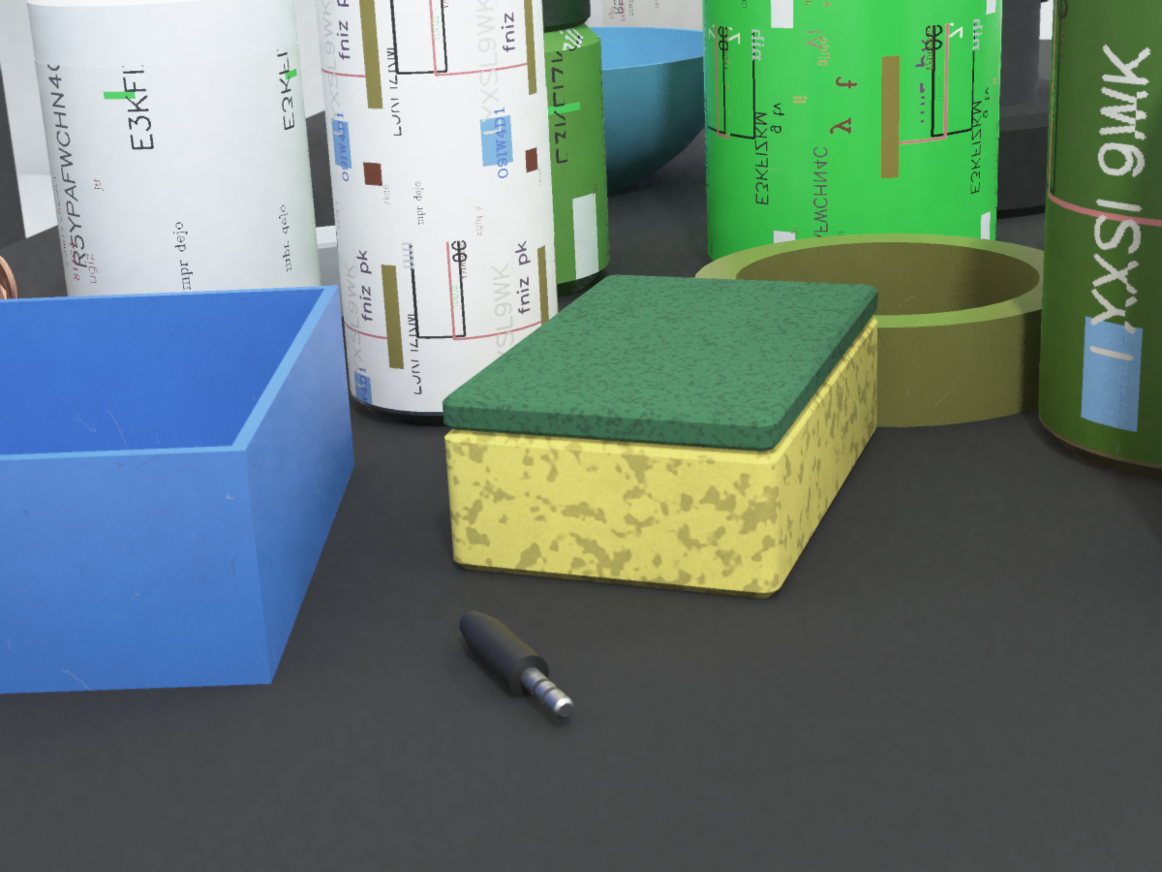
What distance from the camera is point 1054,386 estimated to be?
39.6 centimetres

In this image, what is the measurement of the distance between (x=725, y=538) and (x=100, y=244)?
0.204m

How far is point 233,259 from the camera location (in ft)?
1.500

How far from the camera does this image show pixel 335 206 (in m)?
0.435

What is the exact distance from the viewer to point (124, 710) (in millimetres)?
303

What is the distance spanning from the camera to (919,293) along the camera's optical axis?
497mm

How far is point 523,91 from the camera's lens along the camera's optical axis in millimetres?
419

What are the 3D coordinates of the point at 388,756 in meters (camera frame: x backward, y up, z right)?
(-0.284, -0.050, -0.030)

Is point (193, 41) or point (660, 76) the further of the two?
point (660, 76)

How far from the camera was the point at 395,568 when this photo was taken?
13.99 inches

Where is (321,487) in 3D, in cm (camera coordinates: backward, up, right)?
(-36.9, -1.1, -5.3)

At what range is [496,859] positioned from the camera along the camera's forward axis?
25.4cm

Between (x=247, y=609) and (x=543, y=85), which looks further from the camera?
(x=543, y=85)

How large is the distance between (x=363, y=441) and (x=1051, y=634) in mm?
179

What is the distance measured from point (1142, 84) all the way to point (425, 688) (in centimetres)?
18.3

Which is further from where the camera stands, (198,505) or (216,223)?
(216,223)

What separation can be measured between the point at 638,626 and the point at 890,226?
0.763 ft
